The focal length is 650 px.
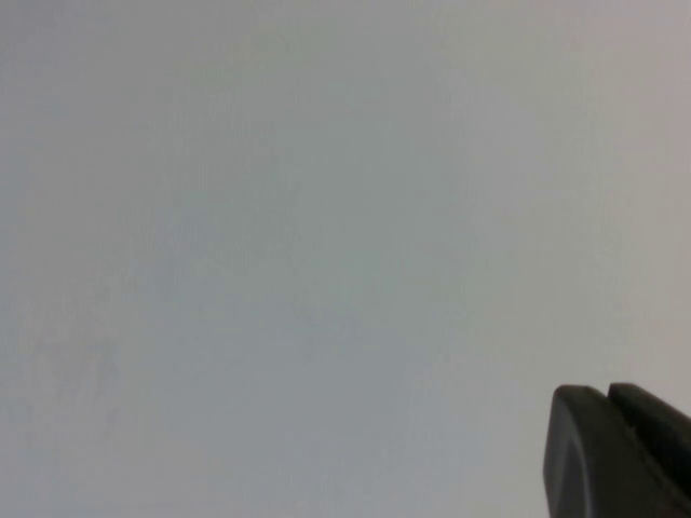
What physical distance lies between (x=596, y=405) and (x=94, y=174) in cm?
40.9

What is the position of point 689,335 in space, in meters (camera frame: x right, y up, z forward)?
(0.231, -0.045, 0.438)

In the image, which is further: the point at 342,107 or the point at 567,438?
the point at 342,107

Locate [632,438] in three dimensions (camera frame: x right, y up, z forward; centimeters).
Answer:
(4.0, -2.3, 9.0)

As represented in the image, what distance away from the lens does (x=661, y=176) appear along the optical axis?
43.7 cm

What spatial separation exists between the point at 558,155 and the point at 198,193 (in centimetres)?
24.3

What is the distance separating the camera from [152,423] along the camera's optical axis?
444mm

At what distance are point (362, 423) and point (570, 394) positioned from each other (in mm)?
348

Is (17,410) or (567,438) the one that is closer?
(567,438)

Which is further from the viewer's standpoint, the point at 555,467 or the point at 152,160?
the point at 152,160

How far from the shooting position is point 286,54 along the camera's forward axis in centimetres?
43.9

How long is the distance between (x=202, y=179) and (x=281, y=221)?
0.060 meters

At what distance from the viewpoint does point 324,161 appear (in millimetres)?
440

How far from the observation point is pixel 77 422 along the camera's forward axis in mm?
445

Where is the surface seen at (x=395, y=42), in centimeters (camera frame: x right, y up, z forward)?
(3.6, 15.1, 43.9)

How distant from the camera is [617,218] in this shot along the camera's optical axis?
43.8 centimetres

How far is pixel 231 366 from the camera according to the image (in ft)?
1.452

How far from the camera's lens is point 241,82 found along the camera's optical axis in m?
0.439

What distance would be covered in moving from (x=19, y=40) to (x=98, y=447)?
0.280 metres

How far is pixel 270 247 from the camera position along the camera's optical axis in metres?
0.441

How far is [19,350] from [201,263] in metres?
0.137
